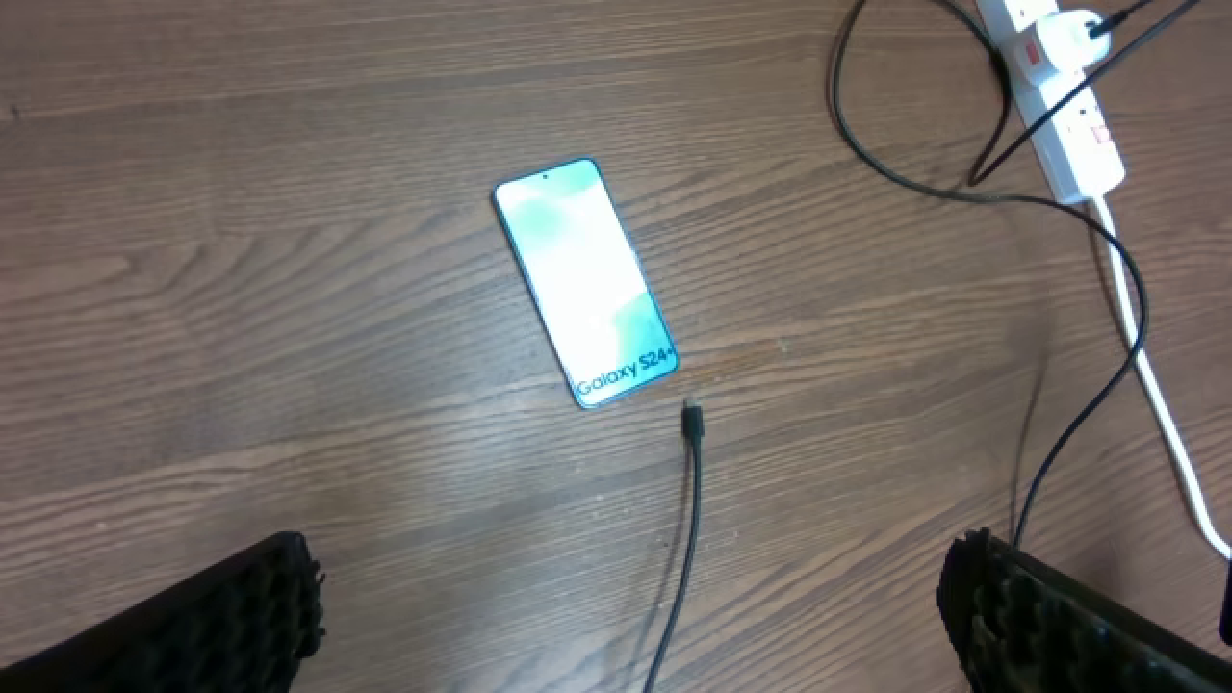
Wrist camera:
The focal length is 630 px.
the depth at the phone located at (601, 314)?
41.1 cm
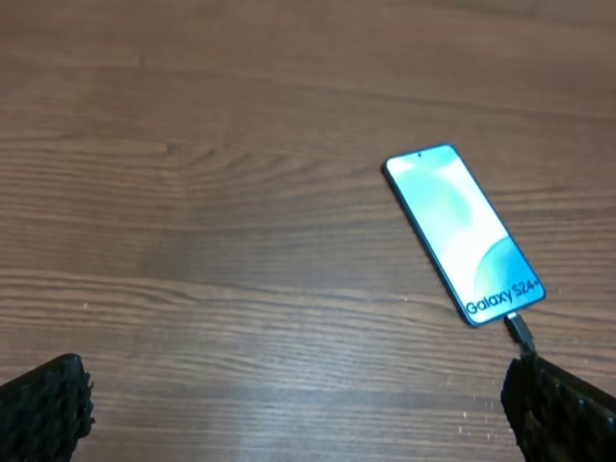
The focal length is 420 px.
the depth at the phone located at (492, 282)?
32.6 cm
